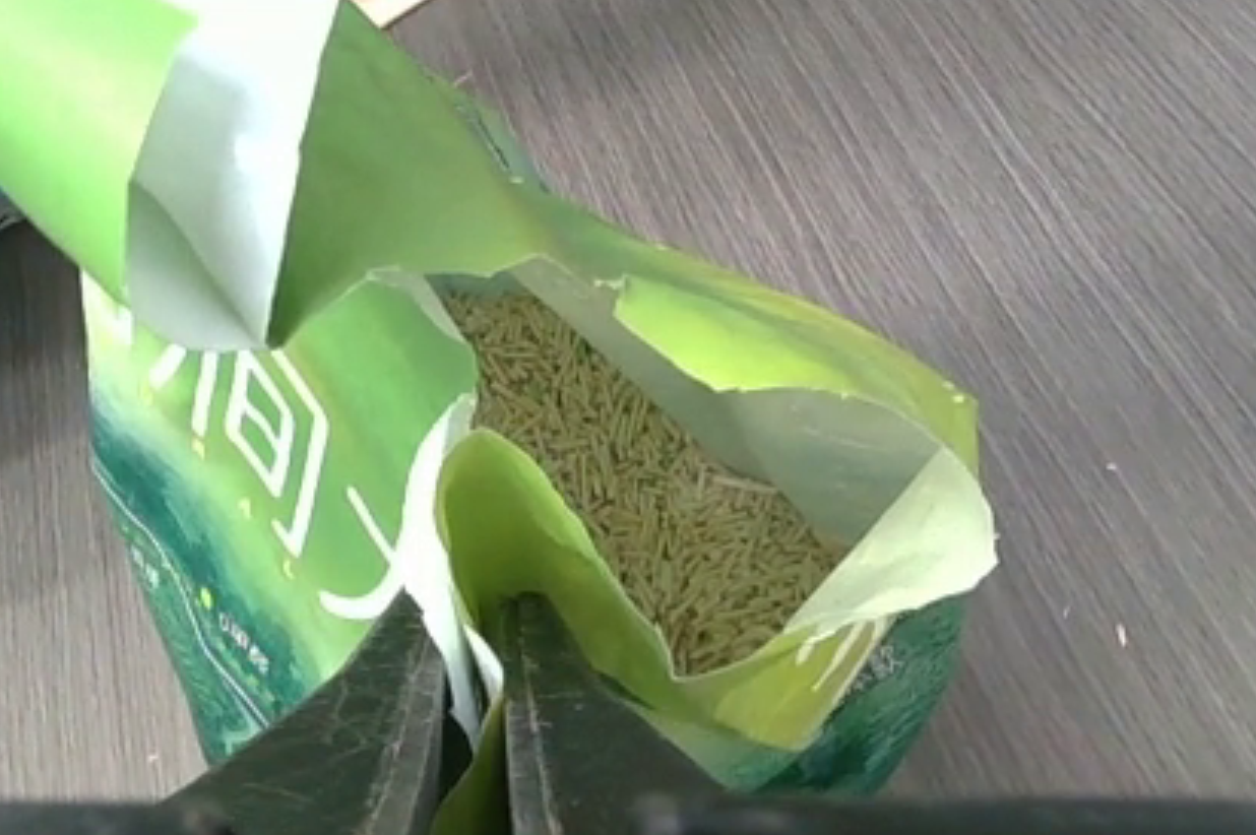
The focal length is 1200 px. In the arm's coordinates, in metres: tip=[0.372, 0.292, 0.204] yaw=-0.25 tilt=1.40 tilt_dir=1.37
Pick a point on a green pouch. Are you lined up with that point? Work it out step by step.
Green pouch: pixel (297, 464)
Where the gripper would land if lowered vertically: (473, 609)
Gap right in the image ≈ -0.027 m
Gap up in the image ≈ 0.025 m
Image right, in the arm's axes = (cos(yaw), sin(yaw)) = (cos(-0.25), sin(-0.25)) = (0.969, -0.247)
Image up, in the arm's axes = (-sin(yaw), cos(yaw)) = (0.247, 0.969)
Move = gap right × image right + gap up × image up = -0.027 × (0.969, -0.247) + 0.025 × (0.247, 0.969) = (-0.020, 0.031) m
Target = tip + move = (0.372, 0.292) + (-0.020, 0.031) = (0.352, 0.323) m
Distance to move = √((-0.020)² + 0.031²) = 0.037 m
Lined up (within 0.02 m)? 0.037 ≥ 0.02, so no
